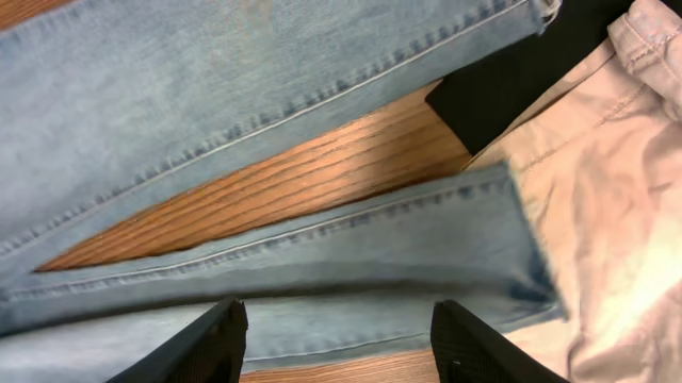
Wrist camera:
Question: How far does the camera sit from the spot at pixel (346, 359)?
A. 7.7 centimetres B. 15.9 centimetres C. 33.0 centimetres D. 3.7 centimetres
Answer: C

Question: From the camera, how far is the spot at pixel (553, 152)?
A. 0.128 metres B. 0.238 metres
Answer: B

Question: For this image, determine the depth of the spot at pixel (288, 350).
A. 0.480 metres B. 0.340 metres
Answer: B

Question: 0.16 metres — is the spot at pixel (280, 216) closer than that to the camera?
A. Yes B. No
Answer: B

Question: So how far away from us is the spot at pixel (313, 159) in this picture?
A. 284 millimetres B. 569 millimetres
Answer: A

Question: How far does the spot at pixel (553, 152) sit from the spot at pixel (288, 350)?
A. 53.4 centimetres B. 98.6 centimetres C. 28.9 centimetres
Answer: C

